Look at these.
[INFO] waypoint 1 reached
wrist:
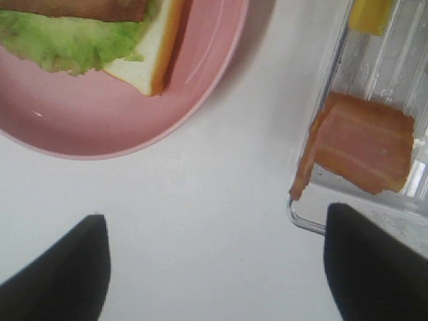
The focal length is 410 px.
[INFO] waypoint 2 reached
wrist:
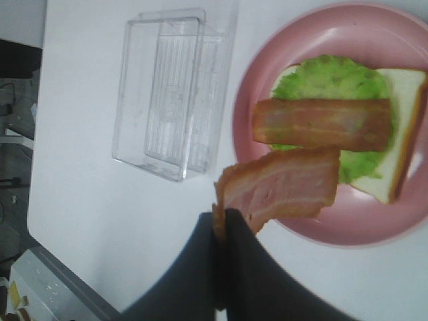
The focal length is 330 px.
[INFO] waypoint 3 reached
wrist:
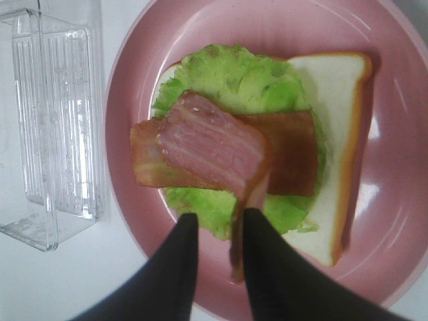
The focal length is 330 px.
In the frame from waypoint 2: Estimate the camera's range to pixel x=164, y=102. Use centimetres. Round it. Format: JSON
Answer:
{"estimate_cm": 47}
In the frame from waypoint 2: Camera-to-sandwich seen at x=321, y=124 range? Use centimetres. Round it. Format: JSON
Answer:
{"estimate_cm": 30}
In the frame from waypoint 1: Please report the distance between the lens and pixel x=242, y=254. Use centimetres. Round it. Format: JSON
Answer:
{"estimate_cm": 28}
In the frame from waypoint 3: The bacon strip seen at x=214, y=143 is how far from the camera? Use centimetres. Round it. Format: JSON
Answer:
{"estimate_cm": 19}
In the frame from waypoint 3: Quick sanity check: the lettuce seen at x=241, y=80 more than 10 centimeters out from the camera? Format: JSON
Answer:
{"estimate": true}
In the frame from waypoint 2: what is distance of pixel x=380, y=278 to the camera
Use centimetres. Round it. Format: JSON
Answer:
{"estimate_cm": 29}
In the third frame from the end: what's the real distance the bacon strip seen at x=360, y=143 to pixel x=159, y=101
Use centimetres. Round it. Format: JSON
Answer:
{"estimate_cm": 12}
